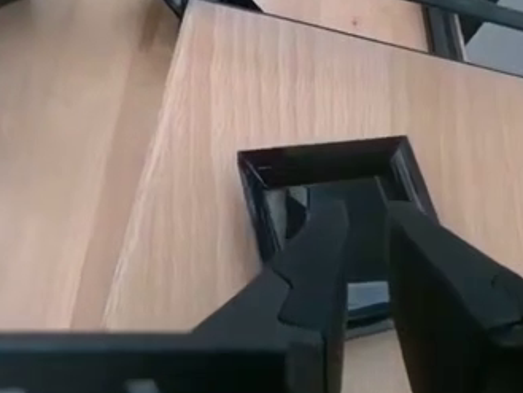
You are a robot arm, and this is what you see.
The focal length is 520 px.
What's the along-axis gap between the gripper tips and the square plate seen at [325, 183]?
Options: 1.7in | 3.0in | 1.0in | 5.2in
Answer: 3.0in
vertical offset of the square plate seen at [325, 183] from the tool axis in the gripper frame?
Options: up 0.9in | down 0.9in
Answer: down 0.9in
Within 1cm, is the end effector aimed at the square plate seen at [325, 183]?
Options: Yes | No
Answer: No
